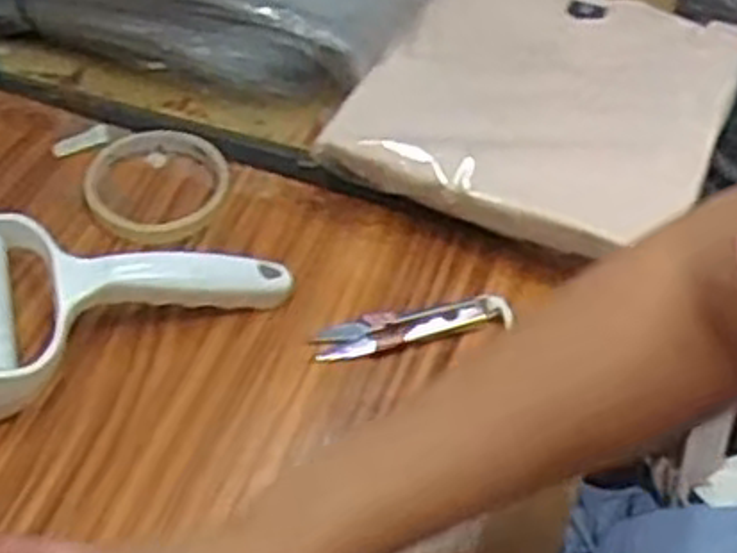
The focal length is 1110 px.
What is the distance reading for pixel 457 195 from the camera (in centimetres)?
62.1

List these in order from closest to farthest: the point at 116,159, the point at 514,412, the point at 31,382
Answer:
1. the point at 514,412
2. the point at 31,382
3. the point at 116,159

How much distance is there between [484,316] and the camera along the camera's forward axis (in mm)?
614

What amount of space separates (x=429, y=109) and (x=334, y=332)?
16.4cm

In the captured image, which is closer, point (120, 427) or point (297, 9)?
point (120, 427)

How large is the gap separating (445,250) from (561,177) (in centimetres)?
10.3

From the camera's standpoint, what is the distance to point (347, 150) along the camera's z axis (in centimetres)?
63.3

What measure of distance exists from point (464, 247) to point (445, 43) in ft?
0.545

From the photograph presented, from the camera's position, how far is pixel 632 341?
0.429m

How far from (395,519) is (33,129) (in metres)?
0.394

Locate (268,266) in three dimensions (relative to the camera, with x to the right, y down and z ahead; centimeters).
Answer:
(-5.5, -0.5, 61.1)

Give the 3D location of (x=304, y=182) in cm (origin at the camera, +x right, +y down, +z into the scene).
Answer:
(-4.0, -5.8, 69.2)

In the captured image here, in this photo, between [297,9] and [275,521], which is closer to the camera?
[275,521]

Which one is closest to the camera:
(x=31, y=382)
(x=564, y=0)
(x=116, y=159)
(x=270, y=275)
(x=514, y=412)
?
(x=514, y=412)

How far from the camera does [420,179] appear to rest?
2.052ft

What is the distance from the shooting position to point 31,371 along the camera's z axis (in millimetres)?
531

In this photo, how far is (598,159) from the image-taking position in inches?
27.91

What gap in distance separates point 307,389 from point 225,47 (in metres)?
0.247

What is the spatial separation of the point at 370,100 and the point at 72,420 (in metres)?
0.267

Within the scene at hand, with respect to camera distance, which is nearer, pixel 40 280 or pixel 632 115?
pixel 40 280

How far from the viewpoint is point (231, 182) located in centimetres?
67.7

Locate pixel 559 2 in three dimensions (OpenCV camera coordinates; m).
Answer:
(0.131, -0.190, 0.799)

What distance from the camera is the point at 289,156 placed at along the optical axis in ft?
2.289
